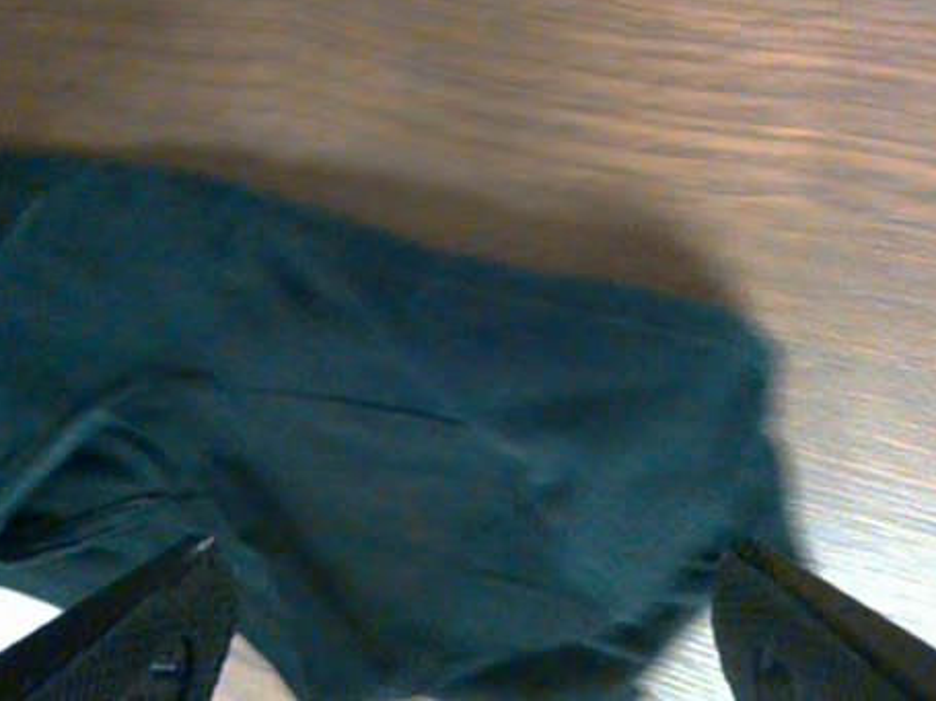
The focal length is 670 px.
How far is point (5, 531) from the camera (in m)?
0.216
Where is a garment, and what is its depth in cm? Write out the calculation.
Position in the image: (173, 360)
Opposite edges: (241, 595), (335, 219)
Size in pixels = √((335 - 241)² + (595 - 219)²) = 388 px
Real size ≈ 11.6 cm
Distance from the camera = focal length · real size / size in pixels = 670 · 11.6 / 388 = 20.0 cm
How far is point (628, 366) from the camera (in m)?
0.171
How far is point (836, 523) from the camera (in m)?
0.163
